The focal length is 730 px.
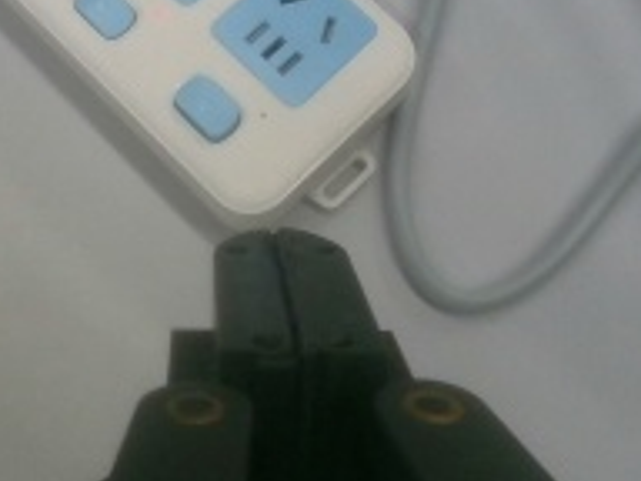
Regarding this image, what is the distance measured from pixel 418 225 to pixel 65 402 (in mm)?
117

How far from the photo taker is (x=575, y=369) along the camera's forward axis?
0.221 metres

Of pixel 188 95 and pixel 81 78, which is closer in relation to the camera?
pixel 188 95

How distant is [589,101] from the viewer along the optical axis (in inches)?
9.30

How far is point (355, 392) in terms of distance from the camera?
0.084 meters

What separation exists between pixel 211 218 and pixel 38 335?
0.207 ft

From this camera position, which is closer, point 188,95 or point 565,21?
point 188,95

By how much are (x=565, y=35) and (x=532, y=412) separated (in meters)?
0.116

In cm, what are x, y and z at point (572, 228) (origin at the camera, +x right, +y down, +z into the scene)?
(7.2, -0.3, 22.5)

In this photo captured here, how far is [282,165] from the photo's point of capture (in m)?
0.195

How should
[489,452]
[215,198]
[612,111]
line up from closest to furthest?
[489,452] → [215,198] → [612,111]

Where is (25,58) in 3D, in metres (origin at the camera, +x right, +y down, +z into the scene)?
(-0.095, -0.059, 0.222)

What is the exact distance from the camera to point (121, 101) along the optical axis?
0.194 m

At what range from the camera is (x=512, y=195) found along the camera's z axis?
229mm

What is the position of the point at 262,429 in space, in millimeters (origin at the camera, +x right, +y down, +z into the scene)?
(-7, 21, 83)

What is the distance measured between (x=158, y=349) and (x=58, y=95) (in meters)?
0.087

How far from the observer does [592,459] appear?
21.7cm

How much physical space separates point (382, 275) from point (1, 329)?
115 millimetres

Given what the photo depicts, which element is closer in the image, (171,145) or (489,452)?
(489,452)

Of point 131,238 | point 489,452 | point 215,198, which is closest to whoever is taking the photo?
point 489,452

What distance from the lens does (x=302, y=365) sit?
84mm

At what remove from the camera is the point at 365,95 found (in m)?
0.200
